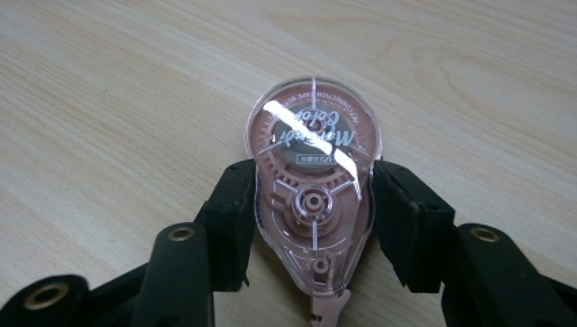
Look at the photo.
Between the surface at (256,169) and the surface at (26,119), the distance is 11.4 centimetres.
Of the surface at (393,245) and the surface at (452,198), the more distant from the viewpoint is the surface at (452,198).
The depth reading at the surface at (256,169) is 9.4 centimetres.
